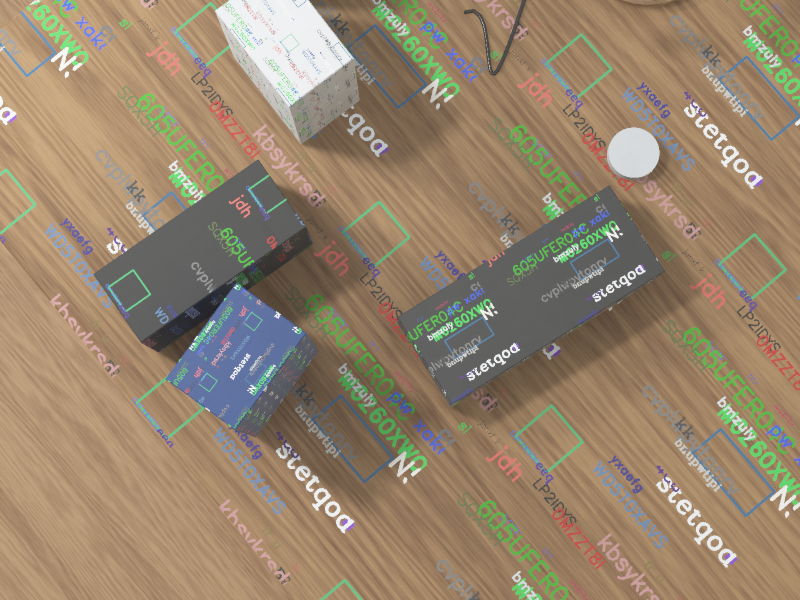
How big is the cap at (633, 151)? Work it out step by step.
Actual span: about 4.3 cm
Edges: (633, 128), (633, 179)
Span in pixels = 179 - 128 = 51 px
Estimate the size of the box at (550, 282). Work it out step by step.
Actual span: about 20.4 cm
Edges: (423, 362), (637, 228)
Span in pixels = sqrt((637 - 423)^2 + (362 - 228)^2) = 252 px
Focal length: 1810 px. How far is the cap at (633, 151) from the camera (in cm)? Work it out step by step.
Distance = focal length * actual span / span in pixels = 1810 * 4.3 / 51 = 152.6 cm
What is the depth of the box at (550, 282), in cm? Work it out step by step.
Distance = focal length * actual span / span in pixels = 1810 * 20.4 / 252 = 146.5 cm
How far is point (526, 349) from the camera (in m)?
1.45
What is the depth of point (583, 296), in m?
1.46
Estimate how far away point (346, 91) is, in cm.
146.2
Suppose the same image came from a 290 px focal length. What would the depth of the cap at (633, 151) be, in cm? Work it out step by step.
Distance = focal length * actual span / span in pixels = 290 * 4.3 / 51 = 24.5 cm
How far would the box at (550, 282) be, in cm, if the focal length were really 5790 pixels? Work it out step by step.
Distance = focal length * actual span / span in pixels = 5790 * 20.4 / 252 = 468.7 cm
